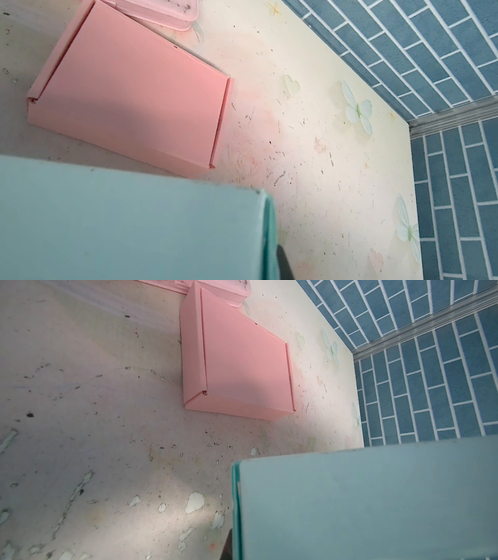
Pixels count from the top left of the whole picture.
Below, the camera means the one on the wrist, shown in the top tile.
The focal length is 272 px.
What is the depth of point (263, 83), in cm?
40.7
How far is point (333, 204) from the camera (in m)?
0.42
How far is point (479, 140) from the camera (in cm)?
61.6
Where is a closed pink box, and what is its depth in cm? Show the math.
Location: (132, 103)
Edges: (108, 150), (171, 42)
Size in the image = √((171 − 108)² + (150 − 42)²) = 125 px
Real size ≈ 11.0 cm
Distance = focal length × real size ÷ size in the image = 272 × 11.0 ÷ 125 = 23.9 cm
